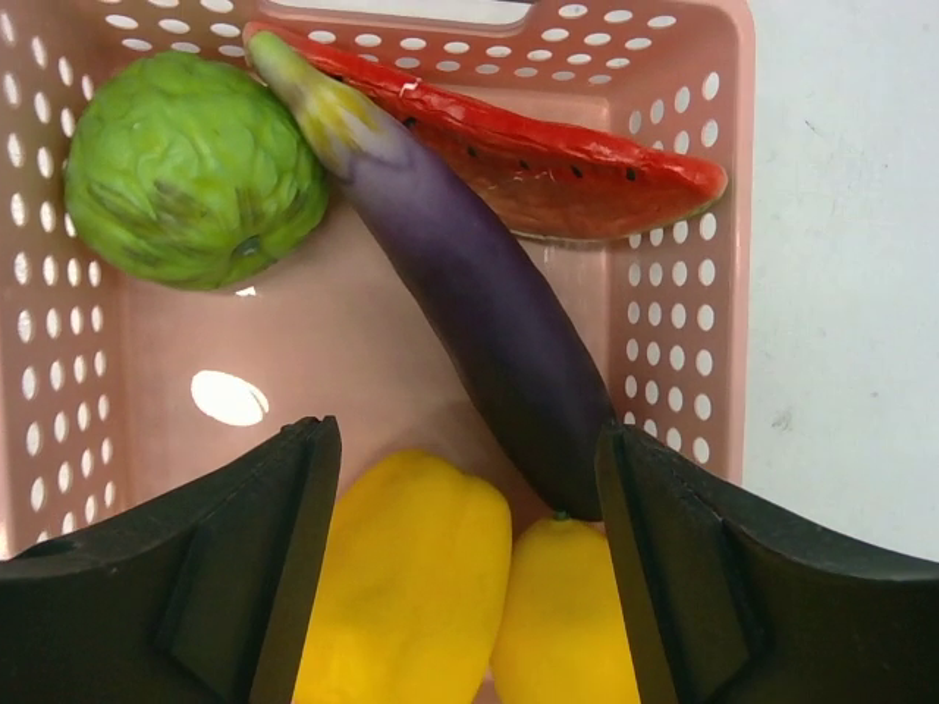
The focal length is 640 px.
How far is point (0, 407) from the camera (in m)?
0.150
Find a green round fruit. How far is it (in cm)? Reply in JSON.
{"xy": [195, 182], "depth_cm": 16.5}
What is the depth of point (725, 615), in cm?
7.4
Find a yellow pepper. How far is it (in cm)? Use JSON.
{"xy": [407, 609], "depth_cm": 19.8}
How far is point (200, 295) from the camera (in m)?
0.233
